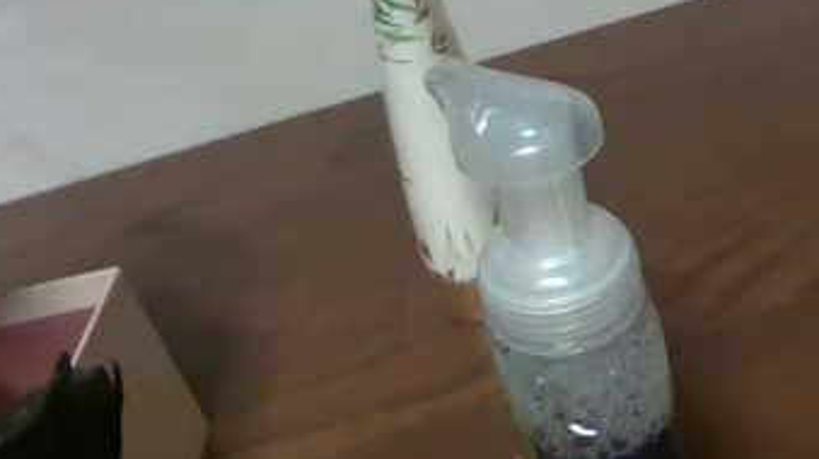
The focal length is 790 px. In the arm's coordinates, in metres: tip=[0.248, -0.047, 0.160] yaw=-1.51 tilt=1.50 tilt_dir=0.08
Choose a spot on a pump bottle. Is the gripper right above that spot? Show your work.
Pump bottle: pixel (571, 349)
Where the gripper would land: below the picture
Offset right in the picture ≈ 0.002 m
Offset up in the picture ≈ 0.071 m
Picture right, in the arm's axes = (cos(yaw), sin(yaw)) = (cos(-1.51), sin(-1.51)) = (0.061, -0.998)
Picture up, in the arm's axes = (-sin(yaw), cos(yaw)) = (0.998, 0.061)
Move = offset right × picture right + offset up × picture up = 0.002 × (0.061, -0.998) + 0.071 × (0.998, 0.061) = (0.071, 0.002) m
New position = tip + move = (0.248, -0.047) + (0.071, 0.002) = (0.319, -0.045) m
Length of the move = √(0.071² + 0.002²) = 0.071 m
Lined up (within 0.02 m)? 0.071 ≥ 0.02, so no
